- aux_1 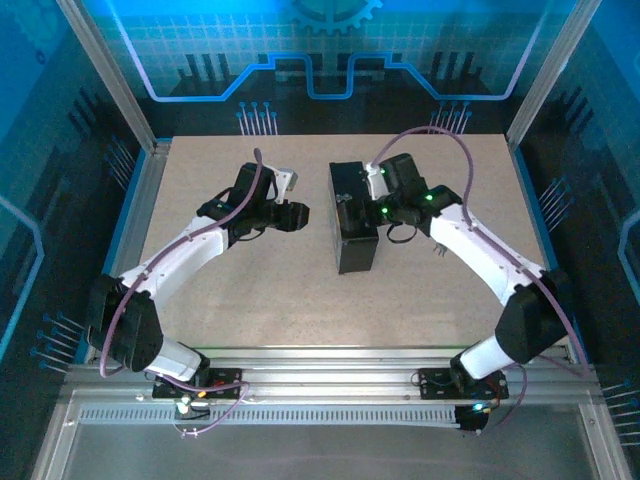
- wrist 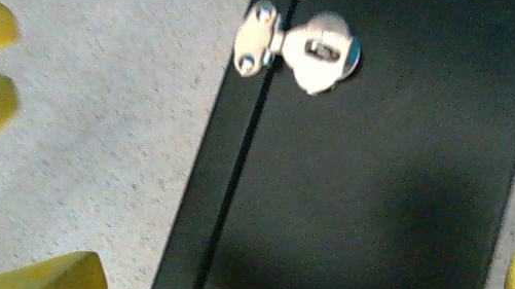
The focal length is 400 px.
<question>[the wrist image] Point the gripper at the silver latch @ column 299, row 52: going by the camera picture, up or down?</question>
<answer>Up.</answer>
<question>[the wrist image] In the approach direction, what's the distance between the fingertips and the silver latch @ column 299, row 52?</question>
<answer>~4.7 cm.</answer>
